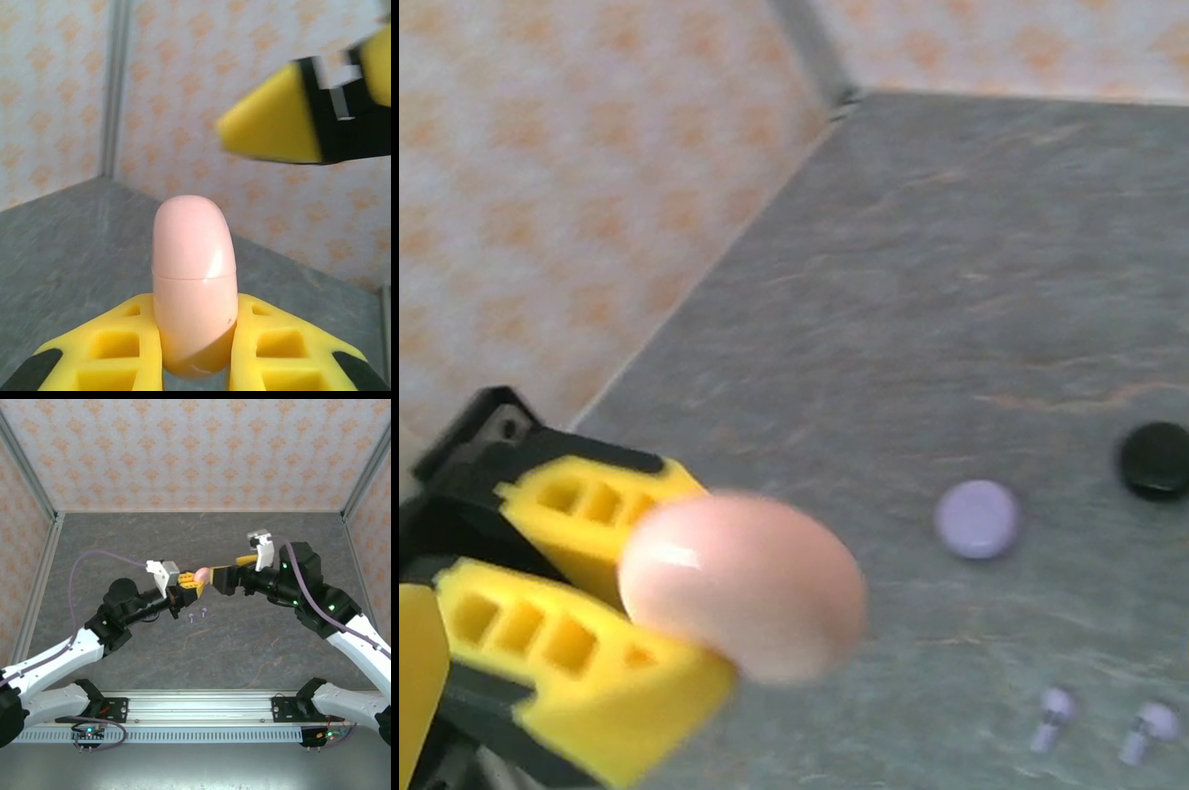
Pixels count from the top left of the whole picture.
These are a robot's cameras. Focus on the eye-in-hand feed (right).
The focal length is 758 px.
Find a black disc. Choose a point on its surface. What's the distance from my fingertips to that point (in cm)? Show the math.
Where the fingertips would meet: pixel (819, 619), depth ≈ 9.3 cm
Black disc: pixel (1161, 460), depth ≈ 42.8 cm
Ahead = object depth − fingertip depth = 42.8 − 9.3 = 33.5 cm
Right of the fingertips ≈ 19.6 cm
Down from the fingertips ≈ 3.6 cm
Total distance = √(ahead² + right² + down²) = √(33.5² + 19.6² + 3.6²) = 39.0 cm
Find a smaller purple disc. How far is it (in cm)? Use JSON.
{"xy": [979, 518], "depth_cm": 45.7}
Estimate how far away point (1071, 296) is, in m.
0.555
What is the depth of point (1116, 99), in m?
0.684
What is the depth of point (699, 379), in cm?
69.5
